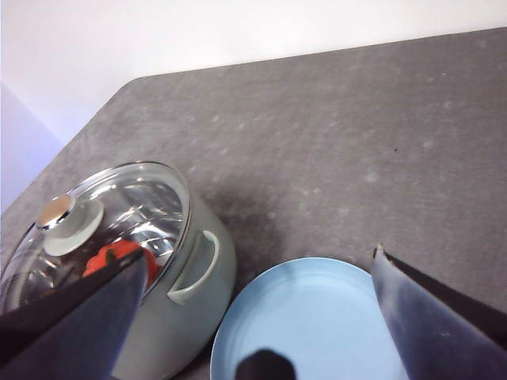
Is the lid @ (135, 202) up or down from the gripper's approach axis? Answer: down
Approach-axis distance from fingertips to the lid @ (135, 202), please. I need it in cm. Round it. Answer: ~32 cm
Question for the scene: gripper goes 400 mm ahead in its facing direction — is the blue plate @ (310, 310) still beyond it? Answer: nope
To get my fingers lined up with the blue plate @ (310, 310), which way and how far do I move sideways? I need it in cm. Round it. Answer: right: 6 cm
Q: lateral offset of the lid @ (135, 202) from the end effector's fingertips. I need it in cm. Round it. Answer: left: 17 cm
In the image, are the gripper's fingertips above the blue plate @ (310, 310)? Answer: yep
